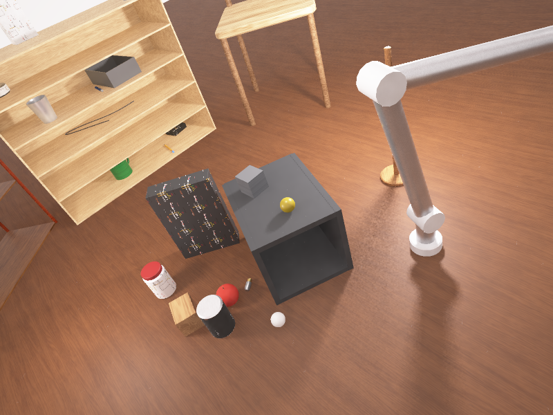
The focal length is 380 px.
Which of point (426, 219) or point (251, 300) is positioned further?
point (251, 300)

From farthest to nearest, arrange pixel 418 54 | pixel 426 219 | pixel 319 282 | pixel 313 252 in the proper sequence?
pixel 418 54 → pixel 313 252 → pixel 319 282 → pixel 426 219

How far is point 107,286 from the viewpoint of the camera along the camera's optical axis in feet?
4.356

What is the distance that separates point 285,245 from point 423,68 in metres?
0.681

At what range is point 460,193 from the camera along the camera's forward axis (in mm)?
1206

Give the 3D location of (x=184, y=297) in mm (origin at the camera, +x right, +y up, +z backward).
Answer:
(-270, -261, -1108)

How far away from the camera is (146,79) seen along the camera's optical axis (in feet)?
6.316

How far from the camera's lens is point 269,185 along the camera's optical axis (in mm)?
1104

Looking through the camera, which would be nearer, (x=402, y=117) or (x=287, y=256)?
(x=402, y=117)

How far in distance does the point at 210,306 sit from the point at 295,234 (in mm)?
301

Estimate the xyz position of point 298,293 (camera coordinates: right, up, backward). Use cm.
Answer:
(6.2, -24.6, -108.5)

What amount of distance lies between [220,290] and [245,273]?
12.6cm

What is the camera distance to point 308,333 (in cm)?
99.4

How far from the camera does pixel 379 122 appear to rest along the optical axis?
5.306 feet

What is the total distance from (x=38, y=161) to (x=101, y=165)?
0.240 metres

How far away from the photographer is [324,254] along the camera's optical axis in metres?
1.151

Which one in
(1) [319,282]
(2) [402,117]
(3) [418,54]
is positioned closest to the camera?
(2) [402,117]

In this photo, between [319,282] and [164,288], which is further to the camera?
[164,288]

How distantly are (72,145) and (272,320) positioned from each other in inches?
47.14

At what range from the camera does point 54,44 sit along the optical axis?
5.287 ft

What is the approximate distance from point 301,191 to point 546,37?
62.4 cm

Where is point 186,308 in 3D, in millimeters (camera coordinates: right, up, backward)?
(-253, -287, -1073)

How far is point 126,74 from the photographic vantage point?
5.347ft
